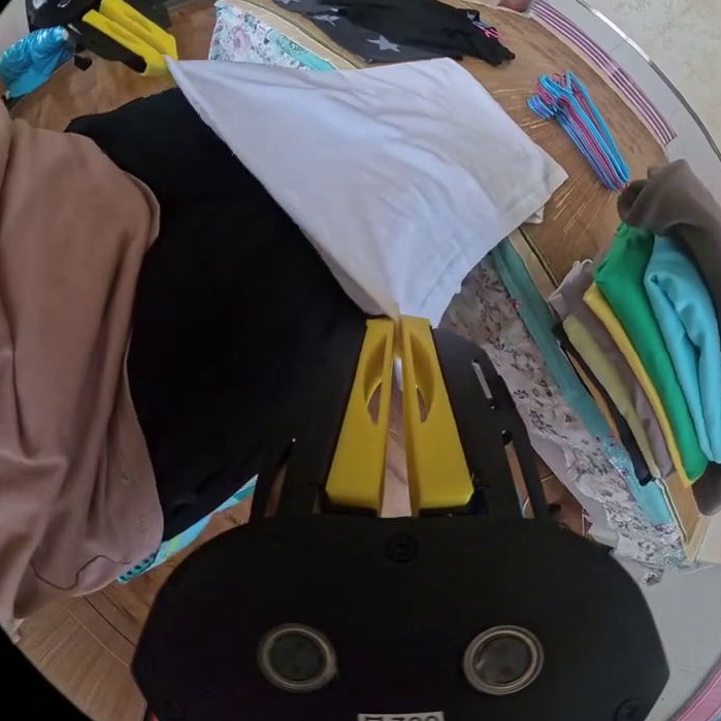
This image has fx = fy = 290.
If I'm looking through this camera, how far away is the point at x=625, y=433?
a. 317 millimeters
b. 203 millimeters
a. 317 millimeters
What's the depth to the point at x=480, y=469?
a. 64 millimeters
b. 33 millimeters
a. 64 millimeters
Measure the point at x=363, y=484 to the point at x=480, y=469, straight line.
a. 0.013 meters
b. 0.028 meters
b. 0.028 meters
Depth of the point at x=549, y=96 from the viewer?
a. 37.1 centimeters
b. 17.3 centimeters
a. 37.1 centimeters
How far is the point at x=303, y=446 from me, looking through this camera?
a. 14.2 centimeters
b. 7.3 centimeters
b. 7.3 centimeters
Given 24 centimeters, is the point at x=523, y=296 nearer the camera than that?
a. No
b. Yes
a. No
